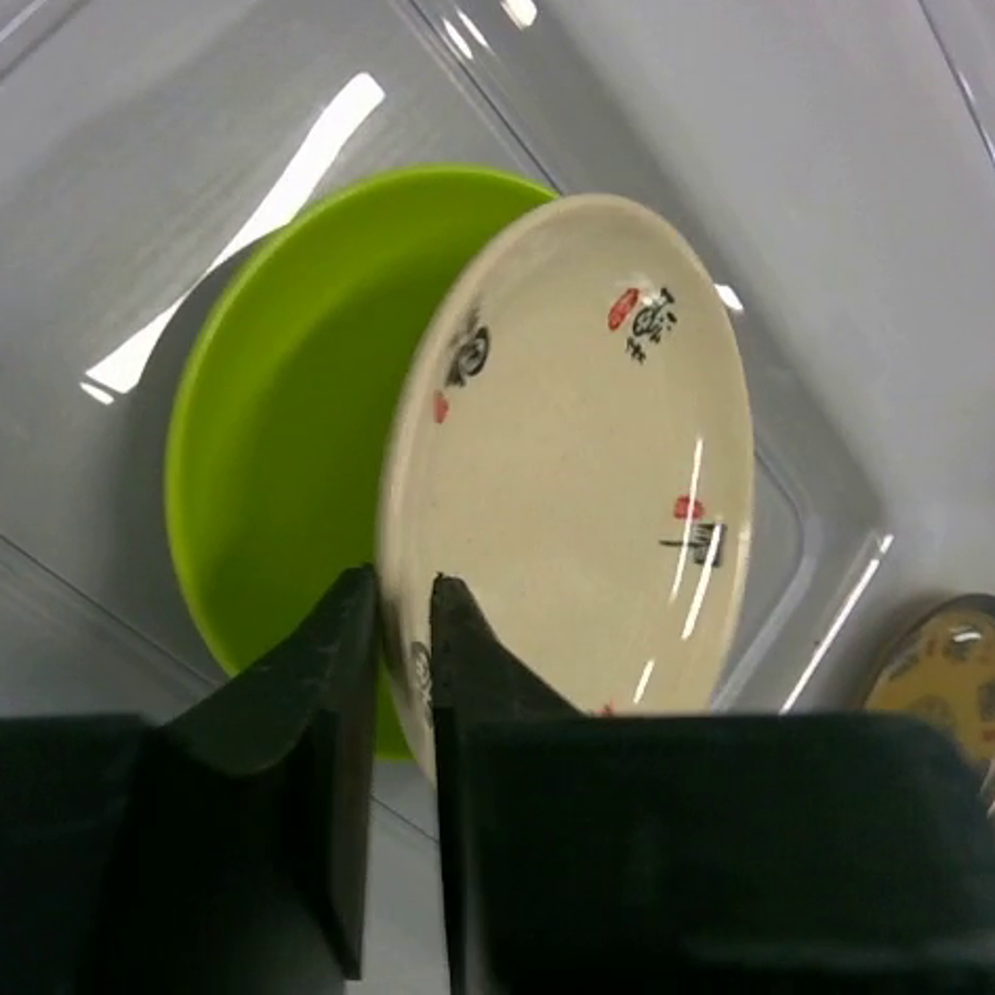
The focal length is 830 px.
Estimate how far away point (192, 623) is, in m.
0.22
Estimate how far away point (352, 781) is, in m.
0.10
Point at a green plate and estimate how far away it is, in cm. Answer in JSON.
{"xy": [299, 362], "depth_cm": 20.1}
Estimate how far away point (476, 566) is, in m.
0.19
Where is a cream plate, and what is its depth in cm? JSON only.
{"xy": [571, 470], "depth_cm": 20.4}
